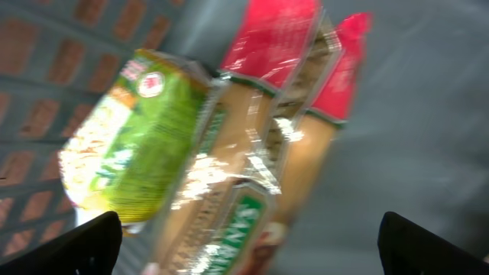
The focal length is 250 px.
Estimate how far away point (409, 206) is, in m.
0.16
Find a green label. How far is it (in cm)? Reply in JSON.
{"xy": [223, 262], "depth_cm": 14.1}
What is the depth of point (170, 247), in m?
0.15
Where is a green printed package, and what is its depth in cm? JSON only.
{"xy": [124, 153], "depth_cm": 14.2}
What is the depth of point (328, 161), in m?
0.17
